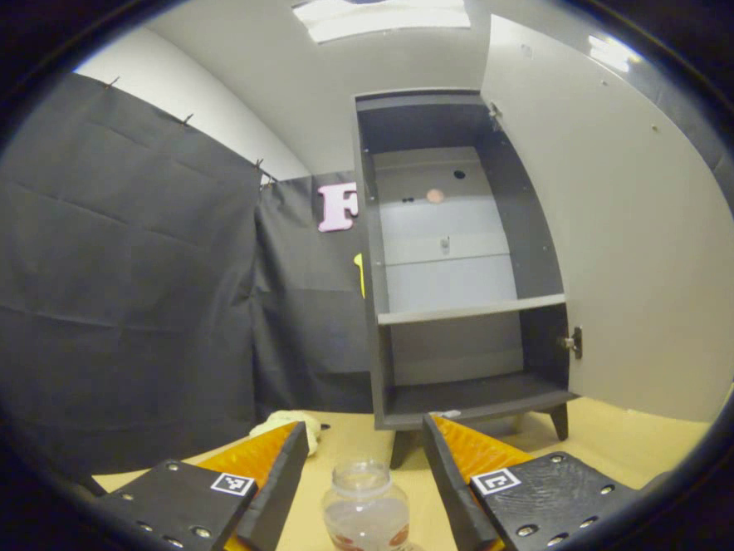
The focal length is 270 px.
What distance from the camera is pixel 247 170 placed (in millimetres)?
1296

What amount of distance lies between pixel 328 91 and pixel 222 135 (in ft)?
3.36

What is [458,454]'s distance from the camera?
92mm

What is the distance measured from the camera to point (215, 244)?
0.97 metres

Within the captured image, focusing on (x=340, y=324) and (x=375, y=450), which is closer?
(x=375, y=450)

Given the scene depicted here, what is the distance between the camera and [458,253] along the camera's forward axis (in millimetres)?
700

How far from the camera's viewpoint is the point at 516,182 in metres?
0.53

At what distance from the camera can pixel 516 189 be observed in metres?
0.54

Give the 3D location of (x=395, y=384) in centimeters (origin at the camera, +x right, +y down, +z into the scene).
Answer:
(7.7, 32.1, 63.7)

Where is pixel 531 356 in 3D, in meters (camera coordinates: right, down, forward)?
(0.410, 0.223, 0.536)

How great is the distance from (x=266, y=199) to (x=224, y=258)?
0.45 metres

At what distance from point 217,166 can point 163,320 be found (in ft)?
2.89

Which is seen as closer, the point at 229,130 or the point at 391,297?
the point at 391,297

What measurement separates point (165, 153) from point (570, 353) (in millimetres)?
1493

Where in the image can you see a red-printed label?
[367, 519]

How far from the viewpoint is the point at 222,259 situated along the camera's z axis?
3.256ft

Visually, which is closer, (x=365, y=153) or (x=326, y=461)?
(x=326, y=461)

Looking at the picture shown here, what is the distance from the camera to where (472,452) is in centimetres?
9.1
